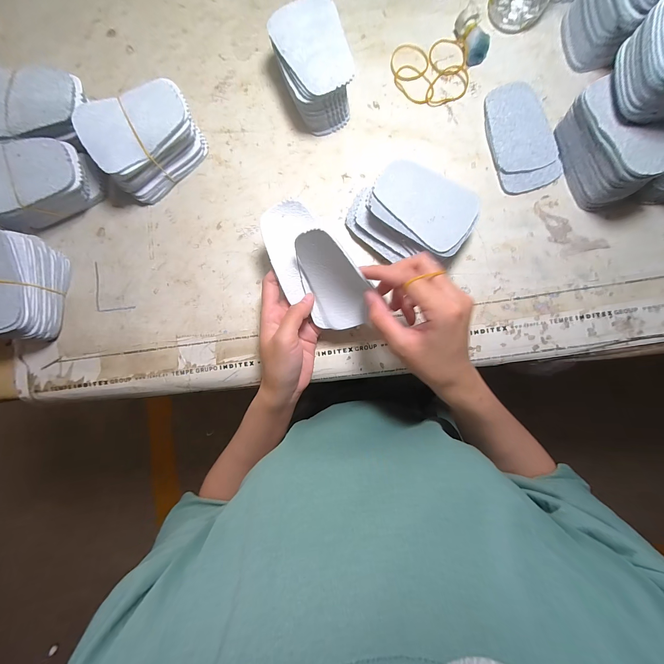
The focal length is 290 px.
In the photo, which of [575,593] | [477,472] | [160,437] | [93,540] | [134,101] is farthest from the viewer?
[93,540]

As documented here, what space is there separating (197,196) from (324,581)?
1.231 ft

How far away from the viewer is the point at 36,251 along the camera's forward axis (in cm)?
29.5

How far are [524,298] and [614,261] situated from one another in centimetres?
10.4

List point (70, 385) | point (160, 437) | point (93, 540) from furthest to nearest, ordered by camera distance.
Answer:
point (93, 540) → point (160, 437) → point (70, 385)

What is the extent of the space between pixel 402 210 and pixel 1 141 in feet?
1.32

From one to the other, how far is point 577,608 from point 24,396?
0.52 metres

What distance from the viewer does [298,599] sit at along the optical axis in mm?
153

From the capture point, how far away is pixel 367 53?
329mm

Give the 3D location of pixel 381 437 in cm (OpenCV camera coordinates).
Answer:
(4.4, 9.5, 25.5)

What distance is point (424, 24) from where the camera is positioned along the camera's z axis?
0.33 m

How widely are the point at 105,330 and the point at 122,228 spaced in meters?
0.12

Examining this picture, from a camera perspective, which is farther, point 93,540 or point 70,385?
point 93,540

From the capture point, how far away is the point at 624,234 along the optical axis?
311 millimetres

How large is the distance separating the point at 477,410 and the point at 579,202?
0.26 meters

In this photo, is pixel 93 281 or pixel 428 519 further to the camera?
pixel 93 281

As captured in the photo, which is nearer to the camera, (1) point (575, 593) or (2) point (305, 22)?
(1) point (575, 593)

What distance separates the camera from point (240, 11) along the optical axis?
1.110 ft

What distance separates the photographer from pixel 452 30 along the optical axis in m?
0.33

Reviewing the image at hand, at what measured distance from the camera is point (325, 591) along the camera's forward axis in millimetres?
154

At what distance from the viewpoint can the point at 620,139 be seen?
0.25 metres

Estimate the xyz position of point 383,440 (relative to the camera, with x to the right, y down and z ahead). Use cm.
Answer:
(4.5, 9.4, 24.8)

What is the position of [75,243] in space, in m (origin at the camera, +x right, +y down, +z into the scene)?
(-0.301, -0.104, 0.334)
